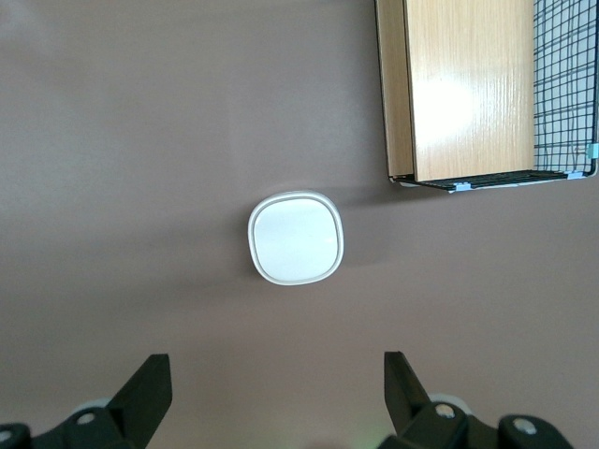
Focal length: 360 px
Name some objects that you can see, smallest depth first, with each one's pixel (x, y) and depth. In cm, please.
1. black wire basket: [565, 90]; 40.9 cm
2. light wooden board: [457, 75]; 45.1 cm
3. white plastic container: [295, 238]; 50.5 cm

